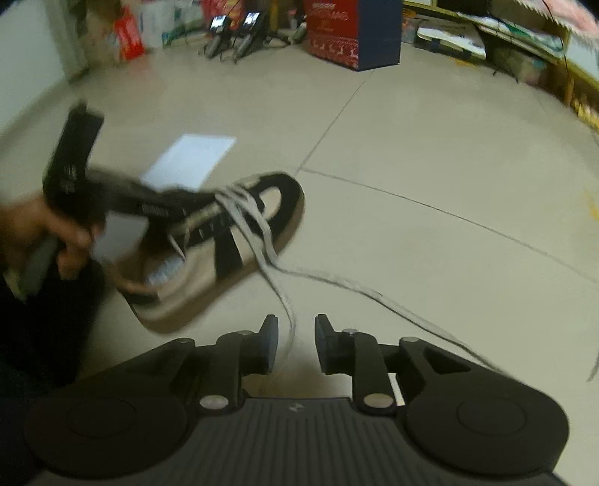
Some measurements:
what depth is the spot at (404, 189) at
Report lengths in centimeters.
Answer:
37.3 cm
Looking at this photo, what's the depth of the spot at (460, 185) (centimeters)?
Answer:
37.0 cm
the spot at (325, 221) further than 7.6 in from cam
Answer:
yes
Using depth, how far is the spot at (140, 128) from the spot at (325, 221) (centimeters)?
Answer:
54.9 cm
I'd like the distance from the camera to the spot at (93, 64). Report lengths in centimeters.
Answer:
140.3 cm
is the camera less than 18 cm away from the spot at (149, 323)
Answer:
no
